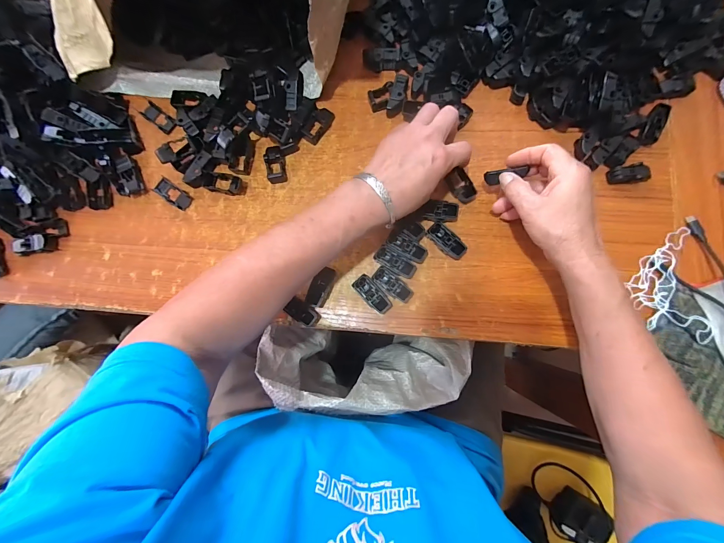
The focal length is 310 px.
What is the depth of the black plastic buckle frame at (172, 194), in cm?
40.3
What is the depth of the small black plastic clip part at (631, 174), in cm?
36.6
